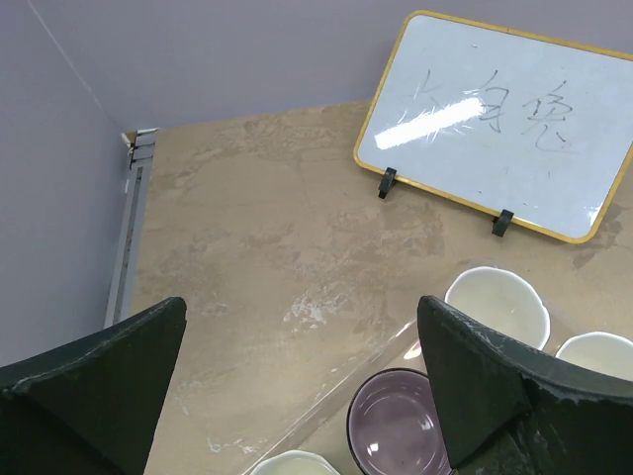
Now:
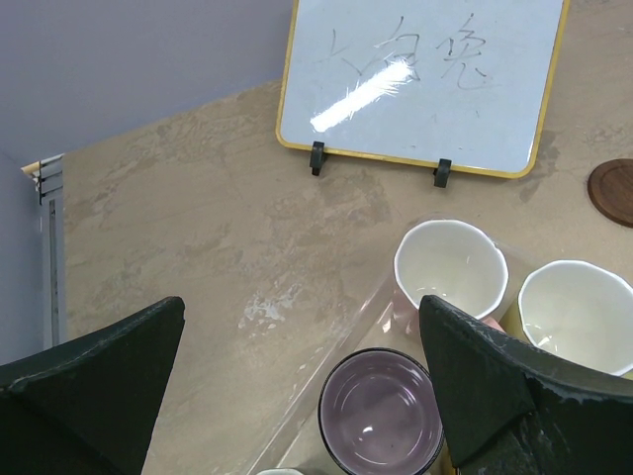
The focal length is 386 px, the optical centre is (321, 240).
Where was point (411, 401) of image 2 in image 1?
[429, 427]
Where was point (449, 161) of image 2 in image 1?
[511, 213]
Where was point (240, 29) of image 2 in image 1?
[341, 50]
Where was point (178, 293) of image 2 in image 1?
[235, 276]
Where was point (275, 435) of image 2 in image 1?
[297, 425]
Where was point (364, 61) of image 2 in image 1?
[451, 104]
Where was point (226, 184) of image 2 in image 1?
[297, 187]
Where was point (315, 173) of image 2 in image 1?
[381, 196]
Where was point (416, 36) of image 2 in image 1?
[506, 91]
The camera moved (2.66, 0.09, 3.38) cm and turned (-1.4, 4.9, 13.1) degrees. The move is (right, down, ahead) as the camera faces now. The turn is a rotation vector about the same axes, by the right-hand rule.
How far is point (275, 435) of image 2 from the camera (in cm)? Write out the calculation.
In image 1: (297, 425)
Lens distortion: small
With the camera's turn undone = (297, 425) rotated by (1.4, -4.9, -13.1) degrees = (306, 419)
Disparity in x = 306 - 275 = 31 px
Pixels from centre = 306 - 321 = -15 px
Depth = (focal length · move right - pixels from centre · move ahead) / disparity = (386 · 2.66 - (-15) · 3.38) / 31 = (1026.76 - (-50.7)) / 31 = 1077.46 / 31 = 34.8 cm
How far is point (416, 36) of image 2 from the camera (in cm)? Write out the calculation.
In image 1: (506, 91)
Lens distortion: small
With the camera's turn undone = (506, 91) rotated by (1.4, -4.9, -13.1) degrees = (431, 51)
Disparity in x = 431 - 416 = 15 px
Pixels from centre = 431 - 321 = 110 px
Depth = (focal length · move right - pixels from centre · move ahead) / disparity = (386 · 2.66 - 110 · 3.38) / 15 = (1026.76 - 371.8) / 15 = 654.96 / 15 = 43.7 cm
